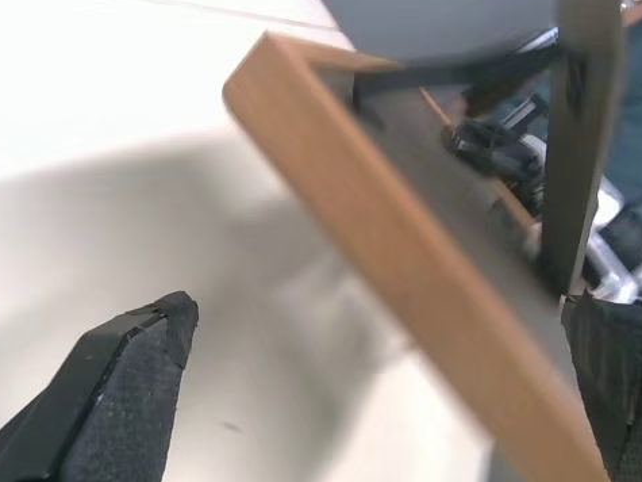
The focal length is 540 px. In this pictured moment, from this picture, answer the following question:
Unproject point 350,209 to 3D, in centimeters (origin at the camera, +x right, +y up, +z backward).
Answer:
(0.7, 0.8, -13.1)

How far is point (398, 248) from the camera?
12.7 centimetres

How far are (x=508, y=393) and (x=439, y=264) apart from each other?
0.04 metres

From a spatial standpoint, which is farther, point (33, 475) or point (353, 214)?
point (353, 214)

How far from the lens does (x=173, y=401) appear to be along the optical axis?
0.09 meters

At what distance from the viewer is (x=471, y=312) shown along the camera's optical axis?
4.78 inches

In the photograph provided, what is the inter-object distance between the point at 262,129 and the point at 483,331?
0.07m

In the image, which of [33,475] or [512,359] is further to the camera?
[512,359]

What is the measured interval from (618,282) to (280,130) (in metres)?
0.22

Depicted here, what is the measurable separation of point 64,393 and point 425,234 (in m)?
0.08

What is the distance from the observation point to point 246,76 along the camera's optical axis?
0.431 feet

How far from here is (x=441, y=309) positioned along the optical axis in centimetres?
12.5

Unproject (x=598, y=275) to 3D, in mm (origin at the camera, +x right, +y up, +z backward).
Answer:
(145, -18, -273)

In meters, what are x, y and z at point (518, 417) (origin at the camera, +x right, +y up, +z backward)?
(0.047, -0.042, -0.123)

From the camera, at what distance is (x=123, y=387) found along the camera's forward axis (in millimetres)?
71

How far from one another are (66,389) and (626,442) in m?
0.08

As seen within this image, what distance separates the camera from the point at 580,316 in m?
0.09

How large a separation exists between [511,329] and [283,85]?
0.08 metres

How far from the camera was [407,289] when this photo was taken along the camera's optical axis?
5.07 inches

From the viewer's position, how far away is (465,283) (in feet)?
0.40
